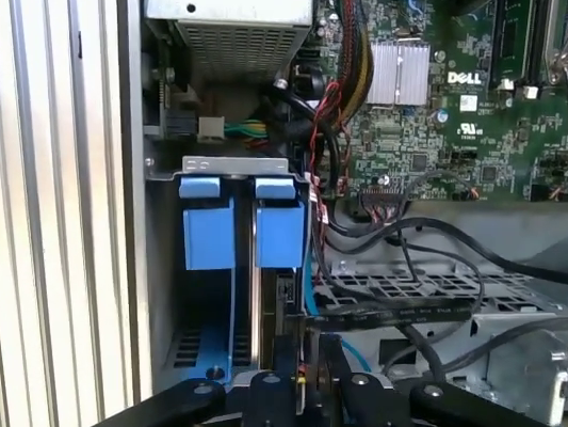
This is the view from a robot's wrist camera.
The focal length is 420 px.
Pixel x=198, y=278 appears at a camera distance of 31.3 cm.
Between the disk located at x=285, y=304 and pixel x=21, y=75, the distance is 26.4 cm.
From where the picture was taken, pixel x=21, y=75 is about 30.4 cm away.
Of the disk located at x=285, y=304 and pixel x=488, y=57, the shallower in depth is the disk located at x=285, y=304.
